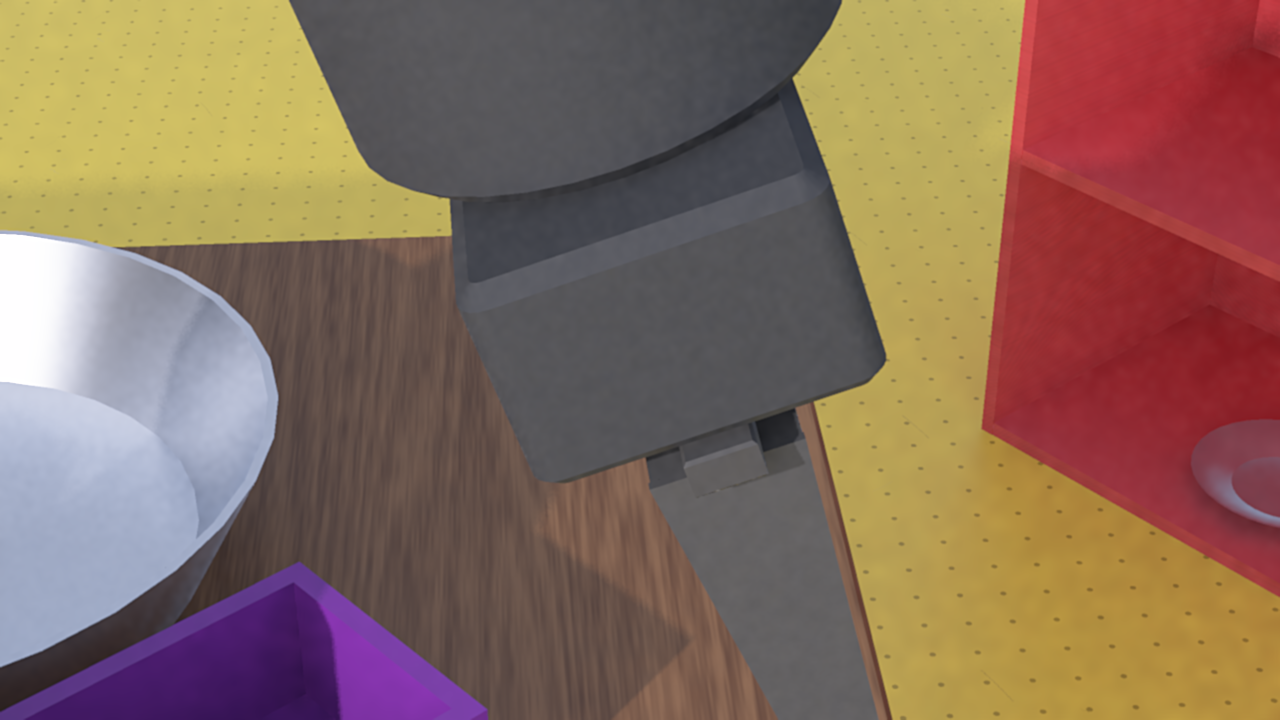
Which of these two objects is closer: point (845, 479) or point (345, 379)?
point (345, 379)

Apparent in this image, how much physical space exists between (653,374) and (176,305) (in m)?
0.43

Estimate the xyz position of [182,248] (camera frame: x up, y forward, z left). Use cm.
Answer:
(4.1, 78.5, 16.7)

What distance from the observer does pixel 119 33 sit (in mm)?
2520

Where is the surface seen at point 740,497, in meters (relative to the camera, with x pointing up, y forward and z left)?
(-0.018, 0.287, -0.013)

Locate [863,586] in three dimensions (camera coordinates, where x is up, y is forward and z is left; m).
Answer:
(-0.173, 1.645, -0.171)

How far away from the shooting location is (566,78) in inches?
10.24

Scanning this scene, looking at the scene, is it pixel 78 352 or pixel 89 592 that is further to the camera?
pixel 78 352

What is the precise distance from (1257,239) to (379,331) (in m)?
0.98

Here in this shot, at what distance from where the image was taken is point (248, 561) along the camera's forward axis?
628 mm

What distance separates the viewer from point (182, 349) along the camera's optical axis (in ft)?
2.21

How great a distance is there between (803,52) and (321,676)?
330mm

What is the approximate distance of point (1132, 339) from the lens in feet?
6.26

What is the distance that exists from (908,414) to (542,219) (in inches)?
62.77

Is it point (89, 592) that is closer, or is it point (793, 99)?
point (793, 99)

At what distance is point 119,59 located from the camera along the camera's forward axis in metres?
2.46

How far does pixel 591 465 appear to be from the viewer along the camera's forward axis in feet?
0.91

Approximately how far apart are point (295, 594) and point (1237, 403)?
4.637 feet

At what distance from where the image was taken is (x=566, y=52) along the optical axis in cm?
25.8

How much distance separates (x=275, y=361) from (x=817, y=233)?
1.579 ft

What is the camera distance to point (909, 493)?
174.7 centimetres

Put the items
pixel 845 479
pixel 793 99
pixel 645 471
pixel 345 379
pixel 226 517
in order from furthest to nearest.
pixel 845 479 > pixel 345 379 > pixel 645 471 > pixel 226 517 > pixel 793 99

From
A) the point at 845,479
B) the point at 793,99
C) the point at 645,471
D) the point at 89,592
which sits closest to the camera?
the point at 793,99
